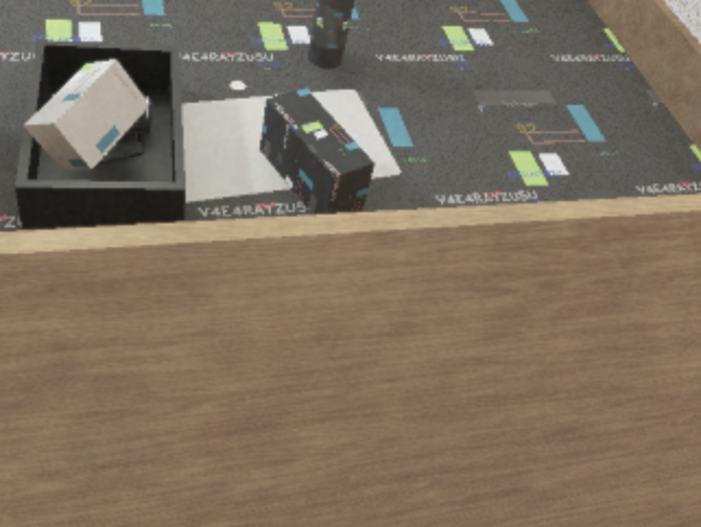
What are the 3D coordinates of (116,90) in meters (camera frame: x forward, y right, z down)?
(1.086, -0.302, -0.223)

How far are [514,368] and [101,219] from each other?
551 millimetres

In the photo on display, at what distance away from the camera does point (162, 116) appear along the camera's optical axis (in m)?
1.247

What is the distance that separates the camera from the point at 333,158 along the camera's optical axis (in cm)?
111.0

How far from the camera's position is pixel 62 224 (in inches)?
42.17

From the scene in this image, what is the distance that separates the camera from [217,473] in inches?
34.74

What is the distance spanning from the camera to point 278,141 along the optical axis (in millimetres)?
1180

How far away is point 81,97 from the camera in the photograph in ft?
3.435

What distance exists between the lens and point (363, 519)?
1.072 m

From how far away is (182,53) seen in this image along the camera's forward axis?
4.462 ft

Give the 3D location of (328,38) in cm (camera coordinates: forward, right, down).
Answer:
(135.7, -3.5, -36.5)

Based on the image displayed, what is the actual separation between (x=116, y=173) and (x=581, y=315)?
66.2 cm

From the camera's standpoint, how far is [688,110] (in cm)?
145.5

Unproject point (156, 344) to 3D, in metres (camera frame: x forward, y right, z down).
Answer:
(0.687, -0.156, 0.064)
